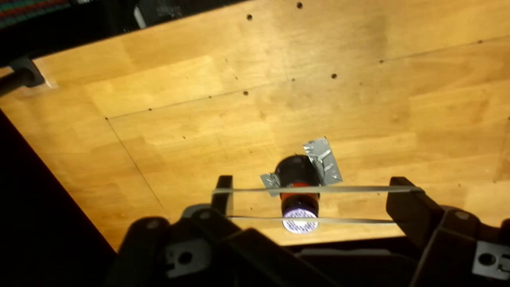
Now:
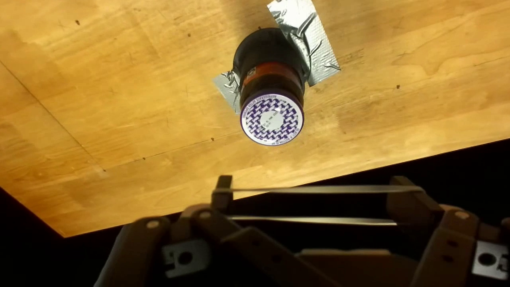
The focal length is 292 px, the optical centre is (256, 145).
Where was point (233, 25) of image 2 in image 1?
[279, 150]
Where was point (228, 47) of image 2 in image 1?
[274, 160]
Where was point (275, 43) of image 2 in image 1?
[304, 167]
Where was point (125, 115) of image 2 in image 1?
[196, 188]
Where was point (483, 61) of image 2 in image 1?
[432, 187]
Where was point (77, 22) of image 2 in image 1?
[184, 137]
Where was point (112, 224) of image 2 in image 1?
hidden
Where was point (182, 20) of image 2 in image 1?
[248, 144]
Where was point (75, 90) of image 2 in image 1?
[168, 170]
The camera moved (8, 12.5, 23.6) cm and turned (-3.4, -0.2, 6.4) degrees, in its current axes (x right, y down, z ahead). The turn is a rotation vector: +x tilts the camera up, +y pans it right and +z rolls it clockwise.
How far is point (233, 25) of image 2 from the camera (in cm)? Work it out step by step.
Match in image 1: (279, 150)
Lens distortion: small
With the camera's turn undone = (279, 150) rotated by (3.4, 0.2, -6.4) degrees = (279, 130)
Parallax in y = 130 − 25 = 105 px
Pixels from centre = 130 − 145 = -15 px
Depth = (focal length × move down − pixels from centre × move ahead) / parallax = (292 × 12.5 − (-15) × 23.6) / 105 = (3650 − (-354)) / 105 = 4004 / 105 = 38.1 cm
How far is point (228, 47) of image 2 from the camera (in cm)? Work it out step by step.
Match in image 1: (274, 160)
Lens distortion: small
With the camera's turn undone = (274, 160) rotated by (3.4, 0.2, -6.4) degrees = (276, 141)
Parallax in y = 141 − 47 = 94 px
Pixels from centre = 141 − 145 = -4 px
Depth = (focal length × move down − pixels from centre × move ahead) / parallax = (292 × 12.5 − (-4) × 23.6) / 94 = (3650 − (-94.4)) / 94 = 3744.4 / 94 = 39.8 cm
